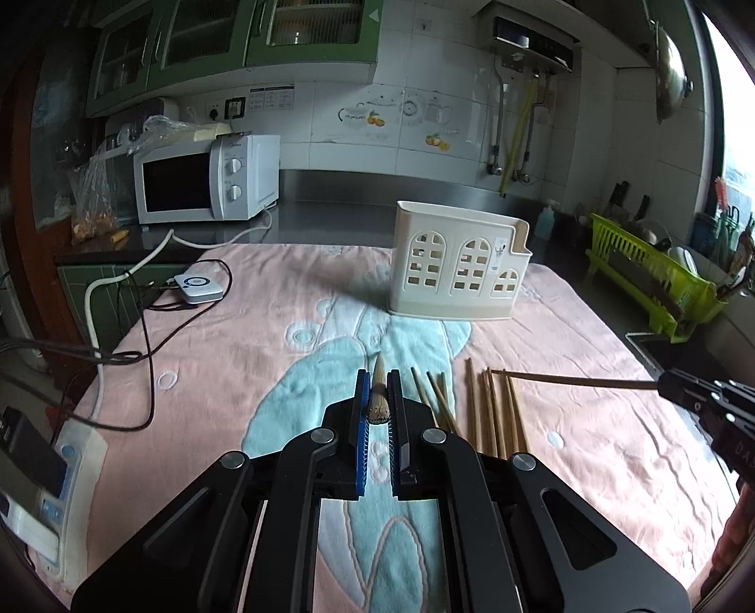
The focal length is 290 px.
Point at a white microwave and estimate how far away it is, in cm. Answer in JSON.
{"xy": [203, 178], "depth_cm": 64.7}
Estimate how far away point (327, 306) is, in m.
0.397
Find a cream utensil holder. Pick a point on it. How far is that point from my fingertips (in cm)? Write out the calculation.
Where the fingertips would meet: pixel (380, 380), depth: about 13.1 cm
Cream utensil holder: pixel (458, 267), depth: about 36.2 cm
Ahead = object depth - fingertip depth = 36.2 - 13.1 = 23.1 cm
Right of the fingertips: about 10.0 cm
Down from the fingertips: about -8.3 cm
Straight-line distance = sqrt(ahead^2 + right^2 + down^2) = sqrt(23.1^2 + 10.0^2 + (-8.3)^2) = 26.5 cm
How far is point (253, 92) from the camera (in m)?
0.802
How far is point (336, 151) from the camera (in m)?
0.974
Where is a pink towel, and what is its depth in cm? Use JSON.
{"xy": [227, 377], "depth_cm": 26.2}
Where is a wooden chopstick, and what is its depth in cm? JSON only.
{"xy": [378, 396], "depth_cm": 11.3}
